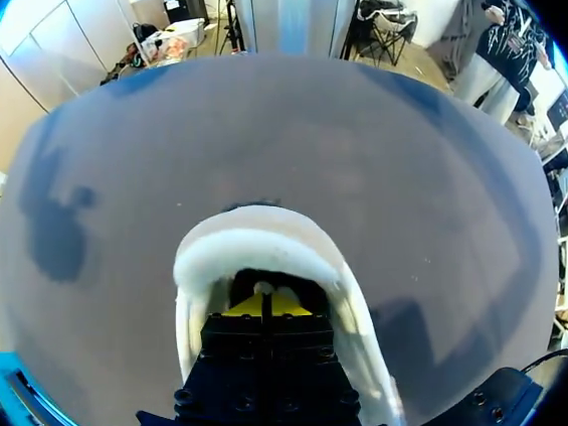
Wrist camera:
Depth-wise, which is further back, the spot at column 276, row 39 or the spot at column 369, row 208? Tell me briefly.
Probably the spot at column 276, row 39.
Depth-wise, which is further back, the spot at column 225, row 152 or the spot at column 144, row 261? Tell me briefly.
Probably the spot at column 225, row 152.
Estimate the real-world distance between the spot at column 369, row 208 and the spot at column 144, row 261. Tell me briefly.
Approximately 21.0 cm.
Along the viewing direction, how far away is the spot at column 406, row 300? Tell me briefly.
Somewhere near 15.5 cm.
In this picture, how far from the camera is the spot at column 162, row 302? Answer in a sentence.
The spot at column 162, row 302 sits about 15.1 cm away.
In this photo, does the spot at column 377, row 295 lie less than 7 cm from the point the shot was taken from?
no
